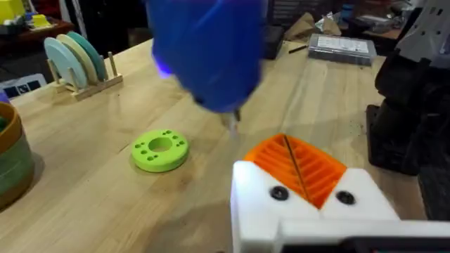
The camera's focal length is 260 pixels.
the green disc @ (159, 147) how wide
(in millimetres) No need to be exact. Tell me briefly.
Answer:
Probably around 85 millimeters.
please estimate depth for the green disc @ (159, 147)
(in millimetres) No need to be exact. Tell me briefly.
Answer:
Its depth is about 425 millimeters.
